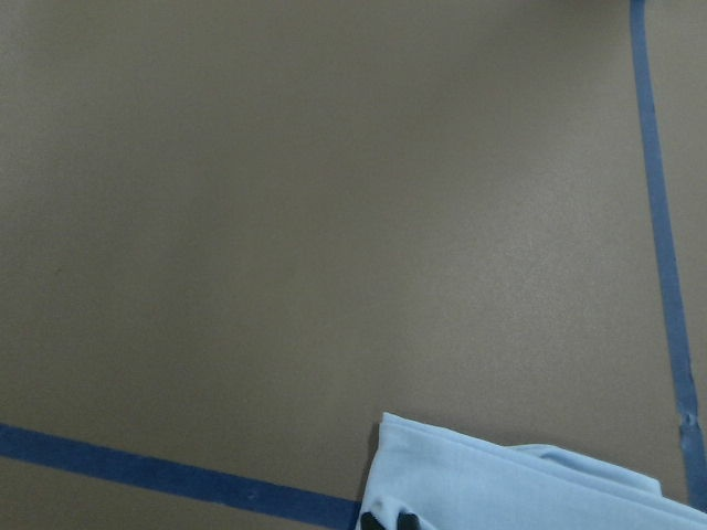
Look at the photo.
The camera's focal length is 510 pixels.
what depth is the spot at pixel (471, 389) at
(Unit: cm)
20.5

which one is more distant the spot at pixel (213, 109) or the spot at pixel (411, 343)
spot at pixel (213, 109)

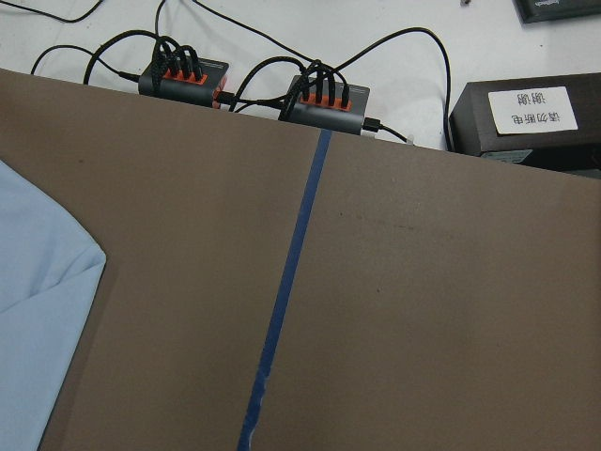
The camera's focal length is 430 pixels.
what depth is the spot at pixel (18, 22) at
(Unit: cm)
59.6

which one is more distant the spot at pixel (191, 225) or the spot at pixel (271, 434)
spot at pixel (191, 225)

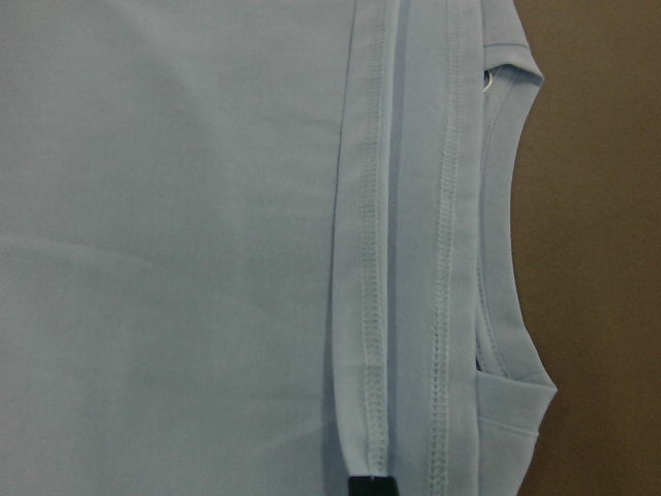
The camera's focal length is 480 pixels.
what depth is the spot at pixel (67, 308) at
(Unit: cm)
20.6

which one is more distant the spot at pixel (352, 472) or the spot at pixel (300, 111)
spot at pixel (300, 111)

